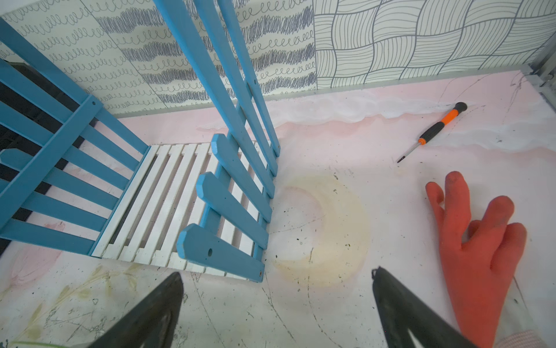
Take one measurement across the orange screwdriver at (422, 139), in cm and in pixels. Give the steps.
Actual size: about 13.8 cm
Edge pixels: (397, 161), (464, 103)
Size in the image = sqrt((464 - 397)^2 + (161 - 103)^2) = 89 px
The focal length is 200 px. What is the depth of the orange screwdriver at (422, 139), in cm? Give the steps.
Distance from the camera = focal length * actual size / size in the image = 200 * 13.8 / 89 = 31.0 cm
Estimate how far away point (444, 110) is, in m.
0.322
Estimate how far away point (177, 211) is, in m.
0.316
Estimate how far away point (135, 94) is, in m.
0.511
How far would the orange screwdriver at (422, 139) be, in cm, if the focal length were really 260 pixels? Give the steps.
Distance from the camera = focal length * actual size / size in the image = 260 * 13.8 / 89 = 40.3 cm
